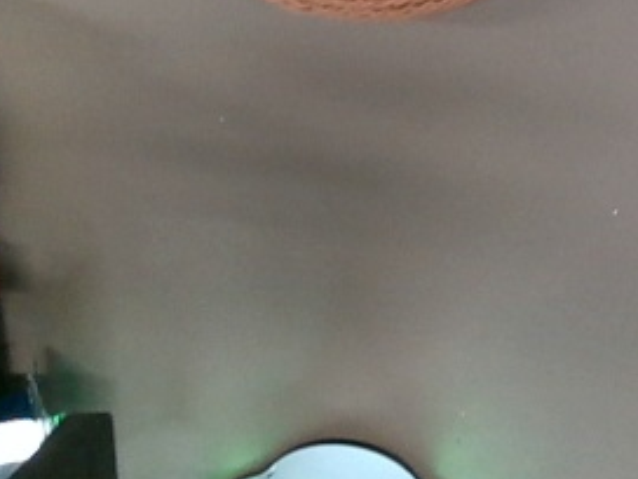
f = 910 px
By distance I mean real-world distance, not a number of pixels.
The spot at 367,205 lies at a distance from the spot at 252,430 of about 23.6 centimeters.
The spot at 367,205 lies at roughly 64.0 centimeters from the camera.
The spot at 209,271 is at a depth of 69.5 centimeters.
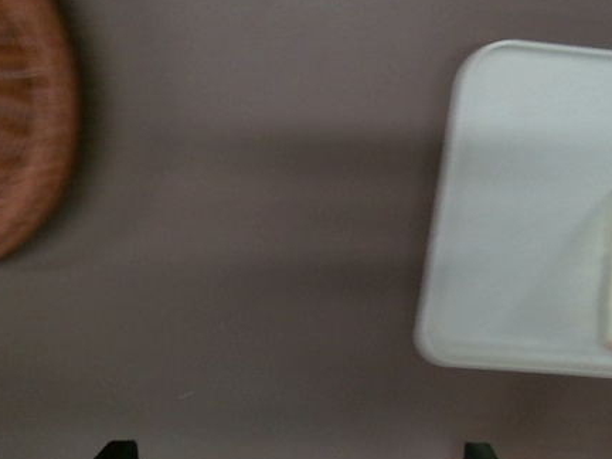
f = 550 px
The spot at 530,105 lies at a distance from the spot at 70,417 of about 49.0 centimeters.
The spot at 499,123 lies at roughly 40.6 centimeters from the camera.
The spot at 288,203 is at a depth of 44.0 centimeters.
